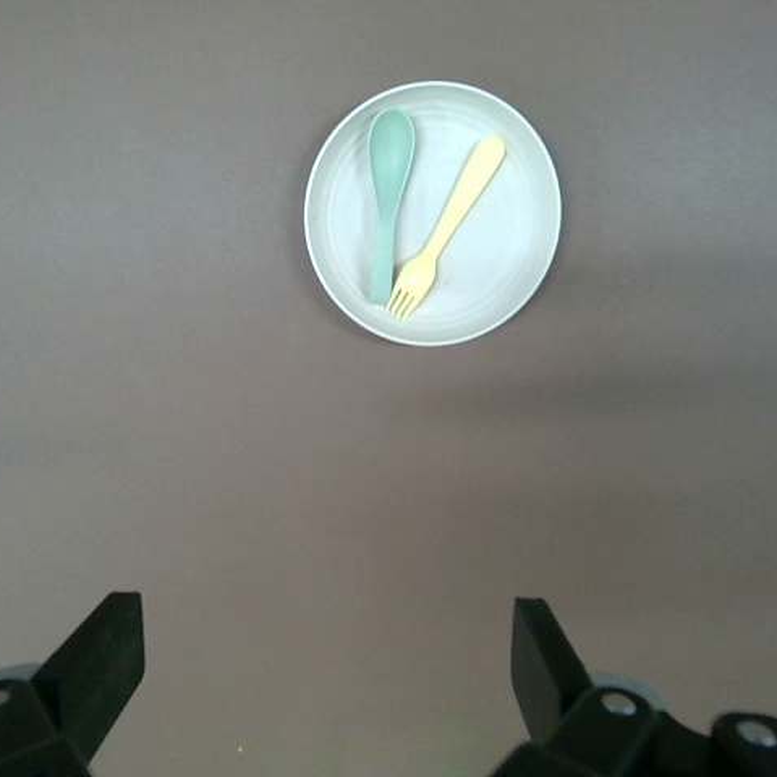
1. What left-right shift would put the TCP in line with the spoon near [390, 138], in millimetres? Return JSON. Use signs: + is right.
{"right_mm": 26}
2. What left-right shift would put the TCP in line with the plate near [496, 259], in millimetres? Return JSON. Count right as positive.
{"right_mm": 113}
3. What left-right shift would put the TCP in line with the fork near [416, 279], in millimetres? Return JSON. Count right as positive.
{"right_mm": 48}
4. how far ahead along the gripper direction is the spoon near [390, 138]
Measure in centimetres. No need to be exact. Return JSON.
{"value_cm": 34}
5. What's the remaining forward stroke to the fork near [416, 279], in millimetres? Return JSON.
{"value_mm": 358}
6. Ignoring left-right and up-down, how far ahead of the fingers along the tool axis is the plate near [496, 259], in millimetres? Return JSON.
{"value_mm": 362}
